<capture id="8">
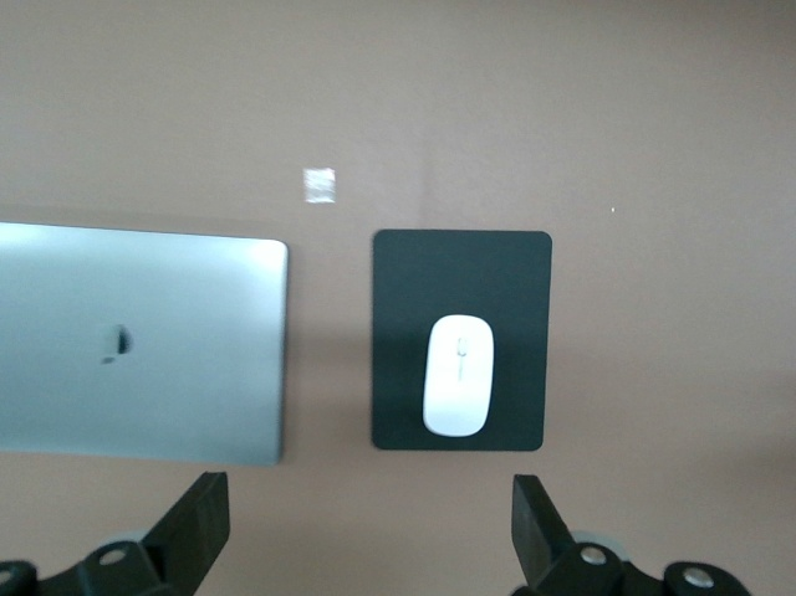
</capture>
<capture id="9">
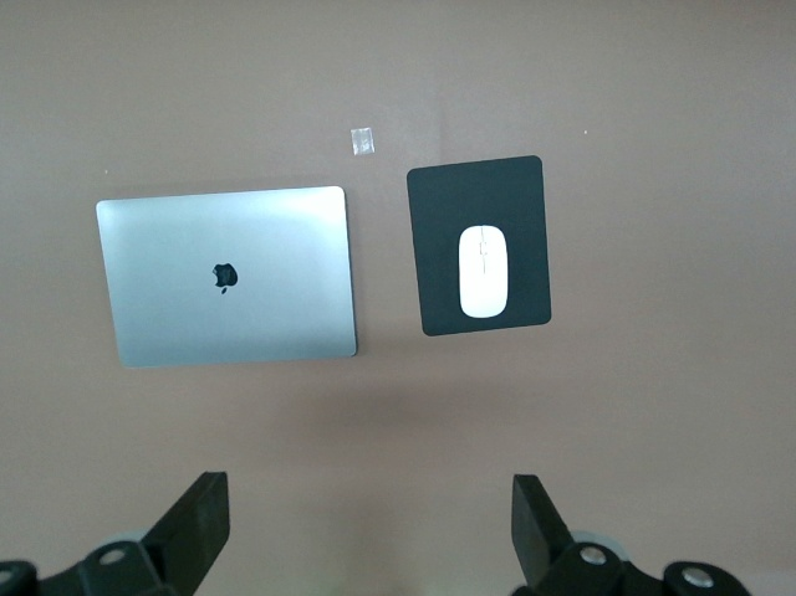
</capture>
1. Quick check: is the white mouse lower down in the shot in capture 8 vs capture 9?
yes
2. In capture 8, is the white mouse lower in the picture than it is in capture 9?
yes
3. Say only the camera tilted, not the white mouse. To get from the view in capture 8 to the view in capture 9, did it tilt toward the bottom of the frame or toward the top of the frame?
toward the bottom of the frame
